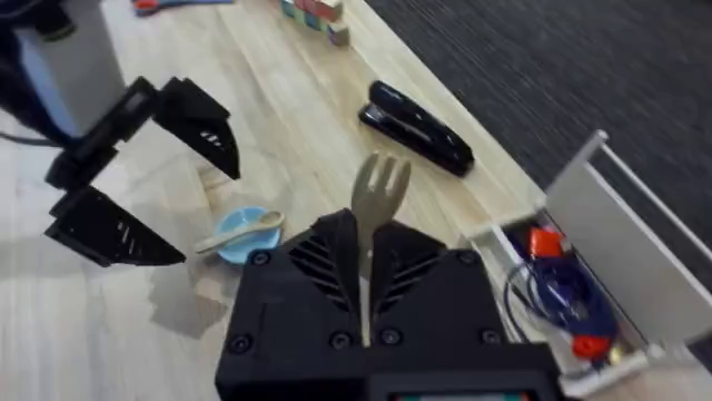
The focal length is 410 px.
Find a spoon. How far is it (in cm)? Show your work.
Position in the image: (270, 221)
Endpoints: (194, 250), (283, 215)
Apparent size = sqrt((283 - 194)**2 + (250 - 215)**2) = 96 px
Physical size ~ 11.0 cm
Depth = focal length * physical size / apparent size = 410 * 11.0 / 96 = 47.0 cm
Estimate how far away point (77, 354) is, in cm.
42.5
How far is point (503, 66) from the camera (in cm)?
203.6
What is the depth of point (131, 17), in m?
0.785
